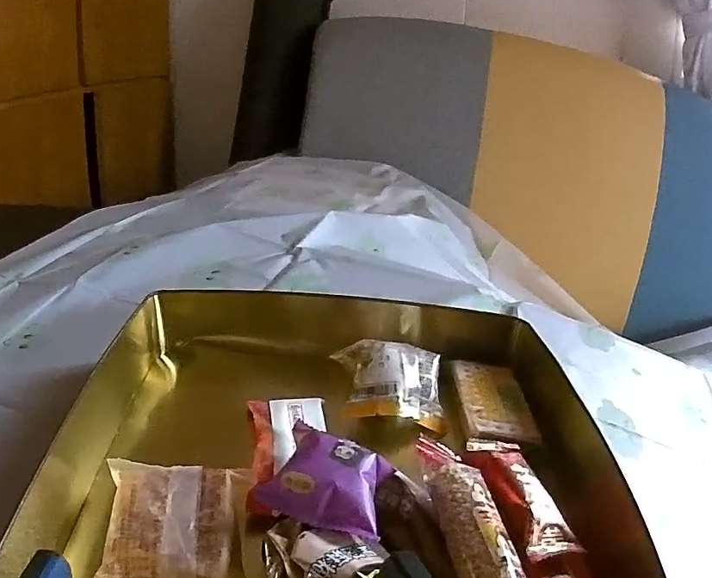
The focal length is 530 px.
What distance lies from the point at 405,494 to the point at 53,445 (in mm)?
164

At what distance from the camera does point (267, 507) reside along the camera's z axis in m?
0.215

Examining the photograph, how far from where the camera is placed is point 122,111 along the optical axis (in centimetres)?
120.1

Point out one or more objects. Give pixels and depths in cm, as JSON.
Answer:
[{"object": "red pack", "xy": [537, 527], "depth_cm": 21.3}, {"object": "gold-lined tin box", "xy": [98, 407], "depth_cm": 24.9}, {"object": "dark gold-edged pack", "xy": [326, 566], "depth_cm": 17.8}, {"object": "purple pack", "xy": [322, 484], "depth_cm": 20.9}, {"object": "long cartoon-printed bar", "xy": [481, 544], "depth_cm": 19.5}]

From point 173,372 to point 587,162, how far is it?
897mm

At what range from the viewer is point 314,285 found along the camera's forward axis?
19.41 inches

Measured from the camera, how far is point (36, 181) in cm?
96.5

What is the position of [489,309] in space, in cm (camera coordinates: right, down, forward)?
(12.9, 1.5, 50.3)

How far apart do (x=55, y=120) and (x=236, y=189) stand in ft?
1.755

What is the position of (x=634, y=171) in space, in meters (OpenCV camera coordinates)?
(0.551, -0.254, 0.926)

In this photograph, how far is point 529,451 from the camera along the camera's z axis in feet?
0.950

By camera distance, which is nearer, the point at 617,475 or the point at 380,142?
the point at 617,475

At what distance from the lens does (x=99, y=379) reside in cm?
25.4

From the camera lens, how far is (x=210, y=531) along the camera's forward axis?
200mm

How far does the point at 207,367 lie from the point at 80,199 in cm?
96.9

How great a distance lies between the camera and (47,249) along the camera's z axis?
1.754ft

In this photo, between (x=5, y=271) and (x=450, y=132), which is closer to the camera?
(x=5, y=271)

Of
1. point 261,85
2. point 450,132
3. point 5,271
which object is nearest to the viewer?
point 5,271
